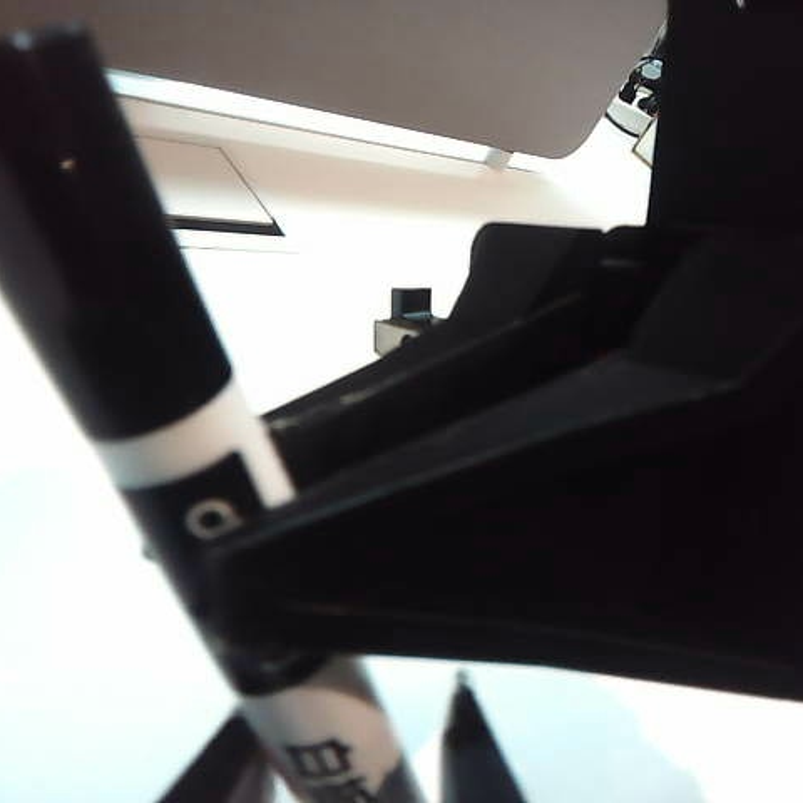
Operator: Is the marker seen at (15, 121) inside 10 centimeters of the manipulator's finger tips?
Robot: yes
